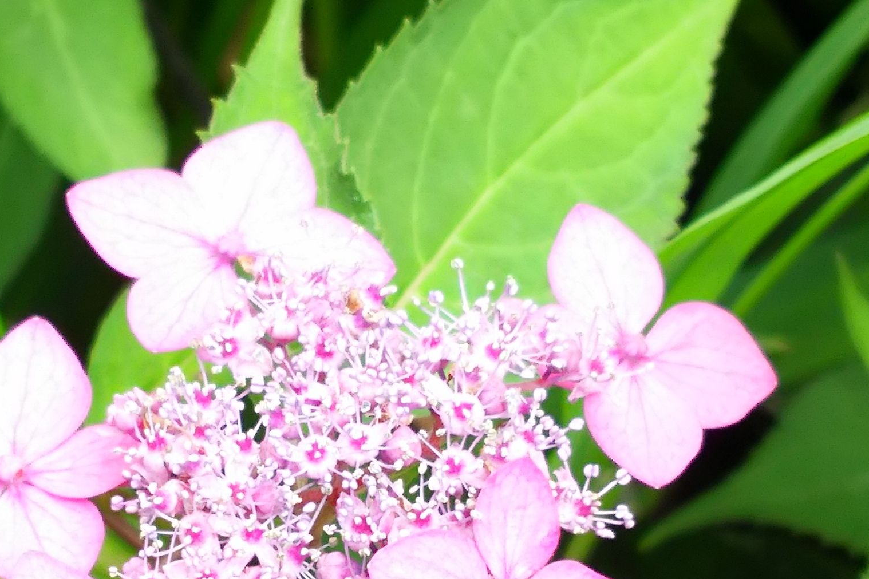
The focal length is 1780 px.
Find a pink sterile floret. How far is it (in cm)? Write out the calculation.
Pixel: (217, 231)
Opposite edges: (93, 247), (368, 233)
Span in pixels = sqrt((368 - 93)^2 + (247 - 233)^2) = 275 px
Real span ≈ 2.4 cm
Depth = focal length * real span / span in pixels = 1780 * 2.4 / 275 = 15.5 cm
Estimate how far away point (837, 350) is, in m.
0.222
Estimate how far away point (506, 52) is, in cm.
18.2
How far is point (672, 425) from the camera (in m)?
0.150
